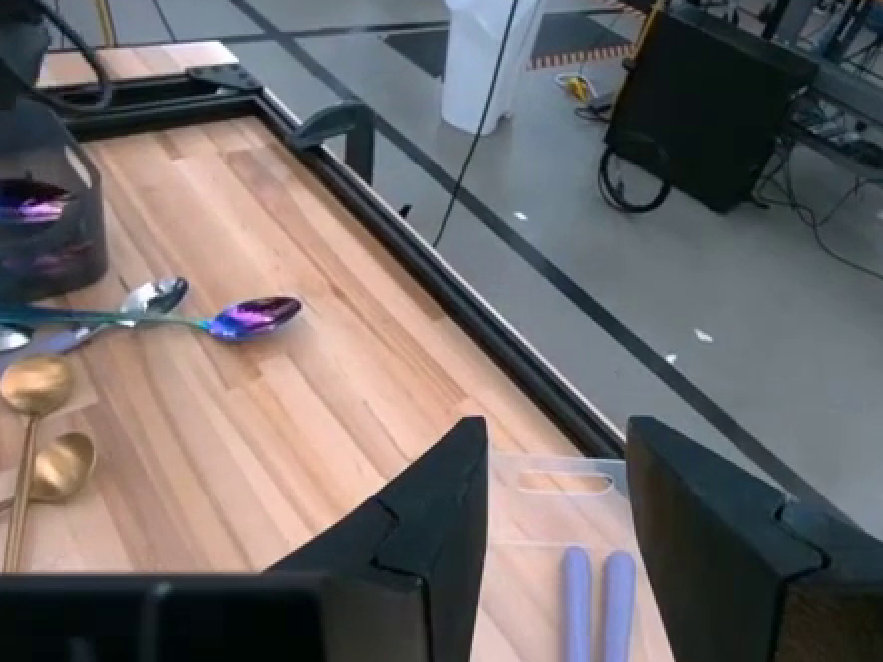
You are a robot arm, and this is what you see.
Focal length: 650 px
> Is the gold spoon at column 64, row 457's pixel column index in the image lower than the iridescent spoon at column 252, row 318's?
Yes.
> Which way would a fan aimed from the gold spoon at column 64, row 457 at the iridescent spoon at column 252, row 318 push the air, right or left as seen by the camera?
Right.
